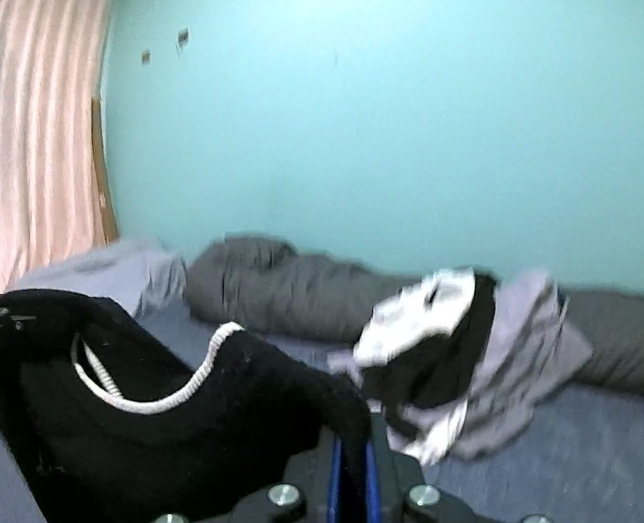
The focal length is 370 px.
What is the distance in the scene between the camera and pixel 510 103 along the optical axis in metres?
1.046

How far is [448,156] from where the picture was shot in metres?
1.183

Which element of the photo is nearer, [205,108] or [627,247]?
[627,247]

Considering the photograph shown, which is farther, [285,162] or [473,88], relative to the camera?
[285,162]

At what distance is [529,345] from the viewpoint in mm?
778

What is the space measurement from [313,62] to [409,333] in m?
1.082

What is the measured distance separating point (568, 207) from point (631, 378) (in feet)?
1.983

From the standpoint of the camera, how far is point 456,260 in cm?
125.3

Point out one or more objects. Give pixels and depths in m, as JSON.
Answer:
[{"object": "black shorts", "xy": [161, 416], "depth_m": 0.112}, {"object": "bed", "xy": [622, 488], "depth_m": 0.435}, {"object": "rolled grey duvet", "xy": [293, 290], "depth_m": 1.107}]

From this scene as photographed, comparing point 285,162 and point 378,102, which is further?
point 285,162

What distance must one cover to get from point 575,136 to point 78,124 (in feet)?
7.306

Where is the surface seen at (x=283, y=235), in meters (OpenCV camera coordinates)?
(-0.158, -0.111, 1.515)

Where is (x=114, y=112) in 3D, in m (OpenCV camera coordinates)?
(-1.194, -0.912, 1.770)

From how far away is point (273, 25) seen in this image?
1.307 metres

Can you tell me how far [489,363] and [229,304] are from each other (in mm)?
796

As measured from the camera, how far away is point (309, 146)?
54.51 inches

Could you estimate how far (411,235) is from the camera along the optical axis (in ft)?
4.275

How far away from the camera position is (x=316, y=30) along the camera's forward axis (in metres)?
1.249
